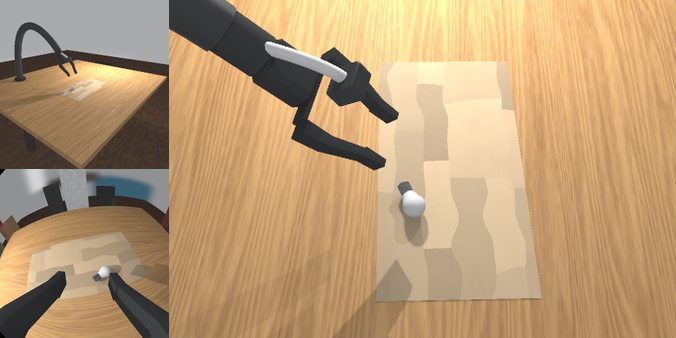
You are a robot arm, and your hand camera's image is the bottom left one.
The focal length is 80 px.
I wonder if the spot at pixel x=111, y=252 is further away from the camera than the spot at pixel x=44, y=223. no
Looking at this photo, what's the depth of the bulb near x=102, y=273? around 6.6 in
Which of the spot at pixel x=38, y=269 and the spot at pixel x=119, y=220 is at the greater distance from the camera? the spot at pixel x=119, y=220
how far apart the spot at pixel x=111, y=252 and the bulb near x=102, y=273 around 3.4 in
Is it the case that the spot at pixel x=99, y=227 is closer to the camera than the spot at pixel x=131, y=267? no
What's the camera depth reading for the spot at pixel x=75, y=186? around 59.6 in
The spot at pixel x=38, y=269 to the spot at pixel x=99, y=227, how far? around 11.7 in
